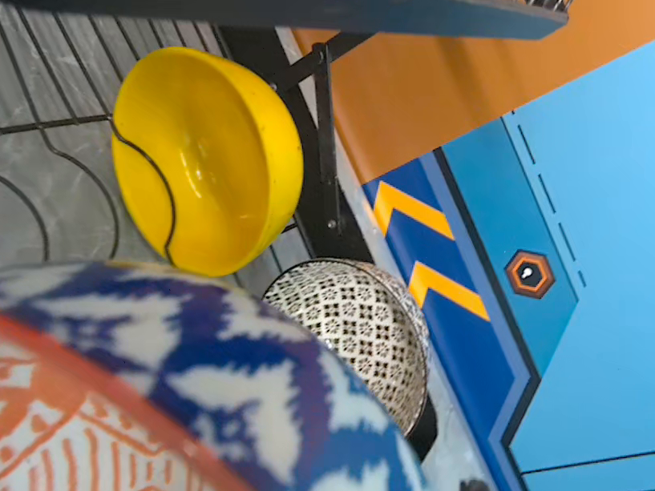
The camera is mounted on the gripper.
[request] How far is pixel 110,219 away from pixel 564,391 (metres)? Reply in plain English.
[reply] In the real scene, pixel 110,219 and pixel 564,391 are separated by 0.404 m, point to point.
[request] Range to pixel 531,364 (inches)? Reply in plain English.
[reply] Pixel 531,364 has a depth from the camera of 19.7 in.
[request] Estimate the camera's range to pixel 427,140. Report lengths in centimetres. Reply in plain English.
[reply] The camera sees pixel 427,140 at a depth of 49.1 cm.
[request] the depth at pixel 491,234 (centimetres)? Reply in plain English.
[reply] The depth of pixel 491,234 is 48.3 cm.
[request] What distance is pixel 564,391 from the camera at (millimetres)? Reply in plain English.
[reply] The distance from the camera to pixel 564,391 is 490 mm.
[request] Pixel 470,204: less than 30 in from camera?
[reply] Yes.
